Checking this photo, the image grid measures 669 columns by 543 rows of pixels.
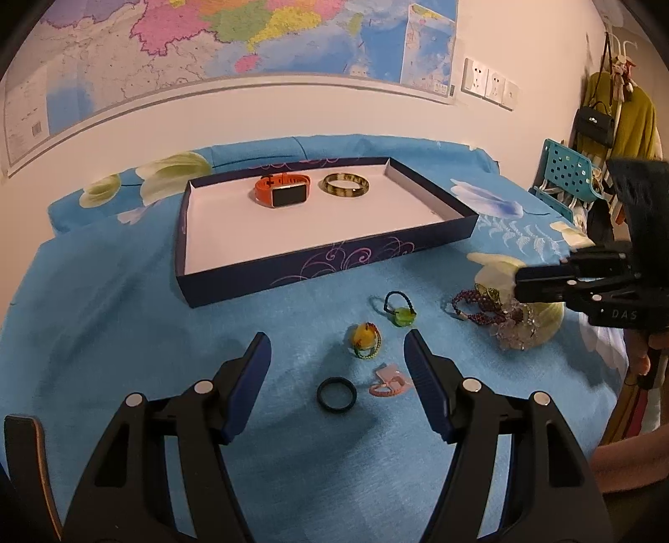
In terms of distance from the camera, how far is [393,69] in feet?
1.171

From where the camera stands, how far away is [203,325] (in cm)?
15.8

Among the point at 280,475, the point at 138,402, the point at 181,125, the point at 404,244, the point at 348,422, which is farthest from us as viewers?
the point at 181,125

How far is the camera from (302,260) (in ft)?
0.604

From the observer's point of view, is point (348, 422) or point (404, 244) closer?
point (348, 422)

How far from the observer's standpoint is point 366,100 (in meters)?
0.384

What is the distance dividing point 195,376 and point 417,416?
0.438ft

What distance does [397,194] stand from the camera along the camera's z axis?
33.5 centimetres

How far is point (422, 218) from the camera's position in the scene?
0.293 metres

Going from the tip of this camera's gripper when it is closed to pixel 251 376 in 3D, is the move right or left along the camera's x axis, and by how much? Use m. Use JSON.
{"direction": "left", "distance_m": 0.032}

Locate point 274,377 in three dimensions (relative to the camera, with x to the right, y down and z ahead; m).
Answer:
(-0.036, 0.063, 0.138)

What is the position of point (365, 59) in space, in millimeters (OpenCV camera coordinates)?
(49, -358, 328)

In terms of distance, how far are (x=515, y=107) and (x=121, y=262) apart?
936 millimetres

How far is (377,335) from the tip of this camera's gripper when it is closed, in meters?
0.042

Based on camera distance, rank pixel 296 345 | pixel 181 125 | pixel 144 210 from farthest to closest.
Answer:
pixel 181 125 > pixel 144 210 > pixel 296 345

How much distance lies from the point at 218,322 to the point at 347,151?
1.180 feet

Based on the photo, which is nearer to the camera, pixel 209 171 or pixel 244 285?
pixel 244 285

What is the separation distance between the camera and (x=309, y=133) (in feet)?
1.274

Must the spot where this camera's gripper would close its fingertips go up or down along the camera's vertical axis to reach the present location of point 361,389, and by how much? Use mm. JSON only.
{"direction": "down", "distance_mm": 35}

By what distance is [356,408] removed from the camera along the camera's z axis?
128 millimetres

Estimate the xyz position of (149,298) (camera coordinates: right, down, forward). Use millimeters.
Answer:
(-150, 23, 166)

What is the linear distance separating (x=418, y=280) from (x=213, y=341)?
0.167 meters

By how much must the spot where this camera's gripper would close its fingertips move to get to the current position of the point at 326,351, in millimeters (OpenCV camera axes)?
(-6, 17, 25)

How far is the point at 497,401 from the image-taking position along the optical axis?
0.207 feet

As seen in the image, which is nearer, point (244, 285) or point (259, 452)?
point (259, 452)

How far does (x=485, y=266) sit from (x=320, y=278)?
169 millimetres

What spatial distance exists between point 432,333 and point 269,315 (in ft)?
0.378
